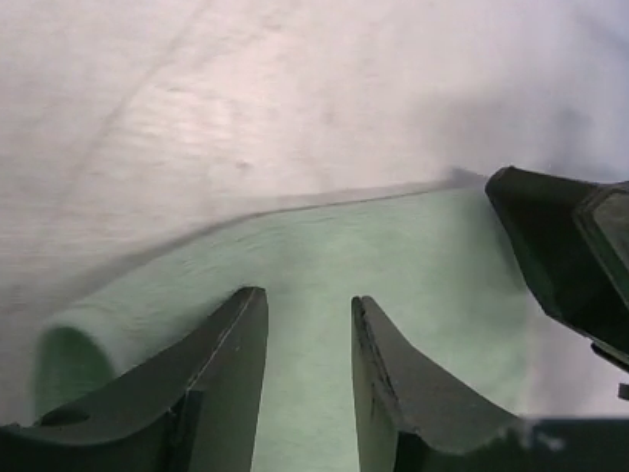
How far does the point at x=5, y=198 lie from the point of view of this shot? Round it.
It's 12 centimetres away.

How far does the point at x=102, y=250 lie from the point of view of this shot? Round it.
It's 14 centimetres away.

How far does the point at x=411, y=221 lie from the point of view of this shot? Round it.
It's 23 centimetres away.

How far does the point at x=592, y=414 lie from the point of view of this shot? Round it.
It's 46 centimetres away.

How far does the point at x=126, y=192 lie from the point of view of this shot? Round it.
It's 14 centimetres away.

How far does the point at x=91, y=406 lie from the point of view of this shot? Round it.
It's 8 centimetres away.

